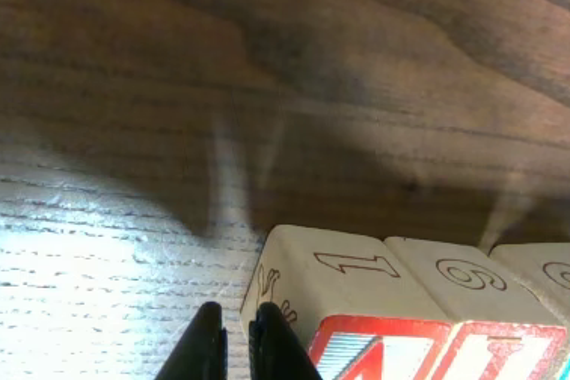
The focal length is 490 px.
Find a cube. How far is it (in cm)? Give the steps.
Position in the image: (370, 323)
Endpoints: (265, 245), (424, 377)
Span in the image = √((424 − 265)² + (377 − 245)²) = 207 px
Physical span ≈ 4.1 cm
Distance = focal length × physical span ÷ span in the image = 490 × 4.1 ÷ 207 = 9.7 cm
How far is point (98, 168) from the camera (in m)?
0.096
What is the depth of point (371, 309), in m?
0.089
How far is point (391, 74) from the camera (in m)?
0.102
